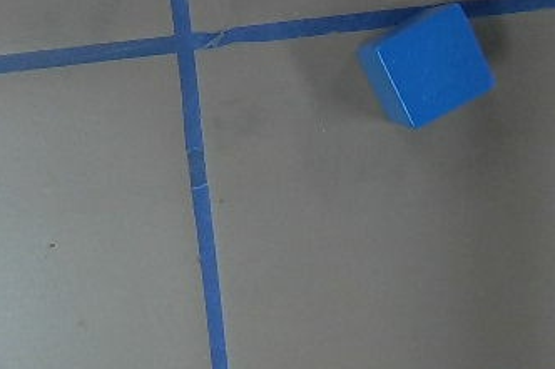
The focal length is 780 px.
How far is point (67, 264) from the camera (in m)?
0.476
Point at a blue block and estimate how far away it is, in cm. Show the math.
Location: (428, 67)
Opposite edges: (405, 23), (449, 111)
Apparent size = sqrt((449 - 405)^2 + (111 - 23)^2) = 98 px
True size: about 5.2 cm
Distance = focal length * true size / apparent size = 780 * 5.2 / 98 = 41.4 cm
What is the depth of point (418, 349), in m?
0.498
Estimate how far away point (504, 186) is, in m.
0.474
